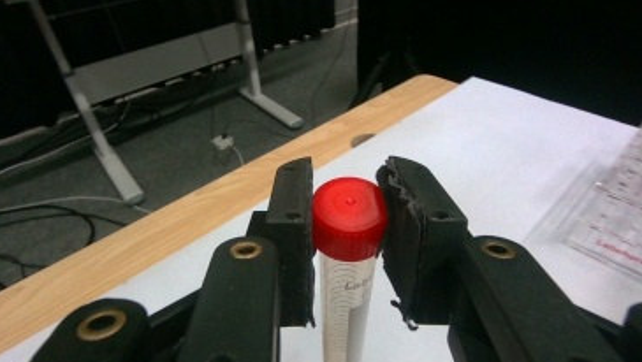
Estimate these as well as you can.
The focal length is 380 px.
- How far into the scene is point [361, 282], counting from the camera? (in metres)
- Looks like 0.100 metres.
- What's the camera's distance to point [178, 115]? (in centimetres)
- 187.2 centimetres.
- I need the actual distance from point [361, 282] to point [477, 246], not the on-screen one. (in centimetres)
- approx 3.7 centimetres
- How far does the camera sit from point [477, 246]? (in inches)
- Approximately 2.8 inches.
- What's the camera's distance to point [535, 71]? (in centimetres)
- 105.7 centimetres, roughly.
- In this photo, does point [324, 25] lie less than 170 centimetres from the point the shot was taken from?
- no
